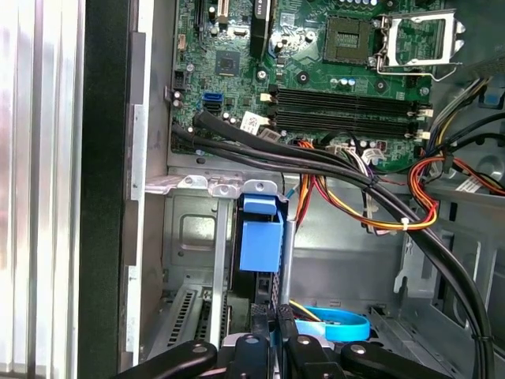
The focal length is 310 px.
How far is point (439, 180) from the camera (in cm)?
29.3
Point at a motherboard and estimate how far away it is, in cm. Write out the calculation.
Position in the image: (285, 67)
Endpoints: (175, 67), (430, 86)
Apparent size = √((430 - 175)² + (86 - 67)²) = 256 px
Real size ≈ 24.4 cm
Distance = focal length · real size / apparent size = 310 · 24.4 / 256 = 29.5 cm
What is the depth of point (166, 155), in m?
0.297
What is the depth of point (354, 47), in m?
0.291
